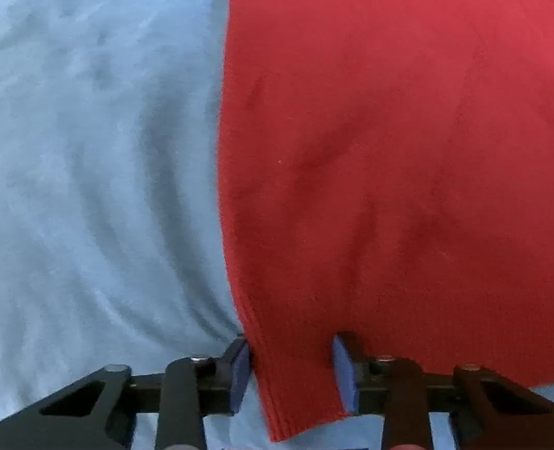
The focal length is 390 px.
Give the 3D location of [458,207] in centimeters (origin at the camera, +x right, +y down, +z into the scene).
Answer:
(8.5, -0.9, 16.7)

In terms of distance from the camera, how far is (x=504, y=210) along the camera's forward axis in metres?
0.171

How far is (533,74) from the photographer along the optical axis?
0.199 metres

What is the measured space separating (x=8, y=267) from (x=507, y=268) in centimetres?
24.1

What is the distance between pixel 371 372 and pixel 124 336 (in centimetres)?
10.2

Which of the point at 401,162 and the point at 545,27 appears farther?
the point at 545,27

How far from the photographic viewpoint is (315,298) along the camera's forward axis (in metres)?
0.150

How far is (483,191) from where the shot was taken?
0.567 feet

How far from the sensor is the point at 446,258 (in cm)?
16.0

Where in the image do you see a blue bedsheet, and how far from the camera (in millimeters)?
(40, 131), 164 millimeters

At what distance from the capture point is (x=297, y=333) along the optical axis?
14.5 cm

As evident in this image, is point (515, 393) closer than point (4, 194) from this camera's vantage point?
Yes

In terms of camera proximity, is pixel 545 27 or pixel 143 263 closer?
pixel 143 263

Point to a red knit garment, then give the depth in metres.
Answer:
(428, 131), 0.180 metres

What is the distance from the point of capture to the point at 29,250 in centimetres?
15.2

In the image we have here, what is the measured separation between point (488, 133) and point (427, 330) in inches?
4.47

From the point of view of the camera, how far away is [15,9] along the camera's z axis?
191 millimetres

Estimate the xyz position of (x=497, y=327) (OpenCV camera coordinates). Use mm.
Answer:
(102, 46, 152)

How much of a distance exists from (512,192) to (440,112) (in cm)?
5.7
